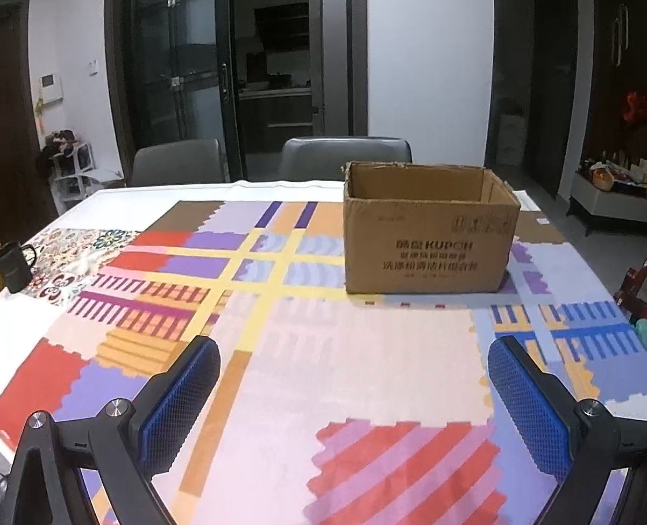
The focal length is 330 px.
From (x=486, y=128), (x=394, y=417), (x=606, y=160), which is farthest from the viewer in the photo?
(x=606, y=160)

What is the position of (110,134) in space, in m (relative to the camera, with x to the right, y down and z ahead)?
(-1.387, -0.788, 1.684)

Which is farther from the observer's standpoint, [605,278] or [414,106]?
[605,278]

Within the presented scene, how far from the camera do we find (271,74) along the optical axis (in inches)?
133.59

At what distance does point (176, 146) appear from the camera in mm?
1007

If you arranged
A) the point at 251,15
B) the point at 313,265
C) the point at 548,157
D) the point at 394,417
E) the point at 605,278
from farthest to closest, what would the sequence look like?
1. the point at 251,15
2. the point at 548,157
3. the point at 605,278
4. the point at 313,265
5. the point at 394,417

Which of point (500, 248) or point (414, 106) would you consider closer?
point (500, 248)

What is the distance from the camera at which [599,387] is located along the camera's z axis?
0.276 m

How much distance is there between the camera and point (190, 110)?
5.458ft

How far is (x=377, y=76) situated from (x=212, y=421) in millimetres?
1474

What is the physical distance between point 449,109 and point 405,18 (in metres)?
0.483

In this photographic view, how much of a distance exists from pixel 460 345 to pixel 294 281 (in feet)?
0.854

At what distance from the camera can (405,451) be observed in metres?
0.272

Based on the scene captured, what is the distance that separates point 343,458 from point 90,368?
0.357 meters

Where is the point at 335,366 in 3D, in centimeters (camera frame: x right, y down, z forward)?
(1.3, 12.0, 37.1)

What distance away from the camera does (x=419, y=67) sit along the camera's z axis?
125.9 cm

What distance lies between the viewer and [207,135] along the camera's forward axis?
174.3cm

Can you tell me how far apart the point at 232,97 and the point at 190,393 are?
5.908ft

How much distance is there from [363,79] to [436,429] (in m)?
1.456

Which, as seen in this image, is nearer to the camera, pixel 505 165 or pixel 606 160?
pixel 606 160

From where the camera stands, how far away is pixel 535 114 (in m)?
2.699

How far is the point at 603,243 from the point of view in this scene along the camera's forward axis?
1782 millimetres

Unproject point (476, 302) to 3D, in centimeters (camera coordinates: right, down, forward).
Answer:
(21.7, 6.0, 43.6)
